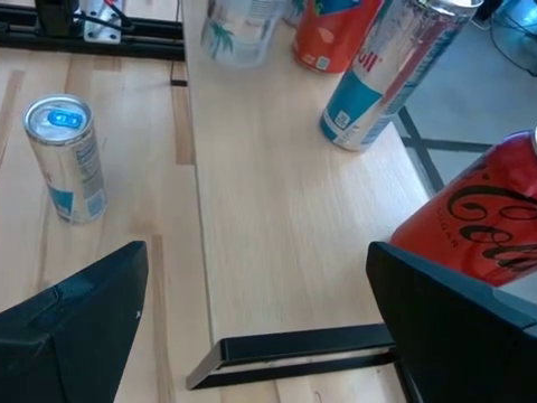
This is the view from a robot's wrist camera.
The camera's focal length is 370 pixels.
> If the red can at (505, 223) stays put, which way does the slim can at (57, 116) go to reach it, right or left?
right
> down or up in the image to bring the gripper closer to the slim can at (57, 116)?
up
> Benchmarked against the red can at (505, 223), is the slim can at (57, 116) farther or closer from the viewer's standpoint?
farther
